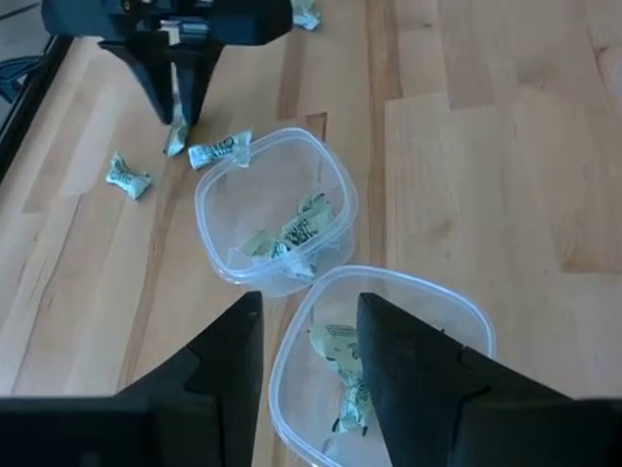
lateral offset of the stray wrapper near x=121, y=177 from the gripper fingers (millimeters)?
142 mm left, more or less.
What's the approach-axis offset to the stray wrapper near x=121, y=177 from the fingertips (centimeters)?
That'd be 26.0 cm.
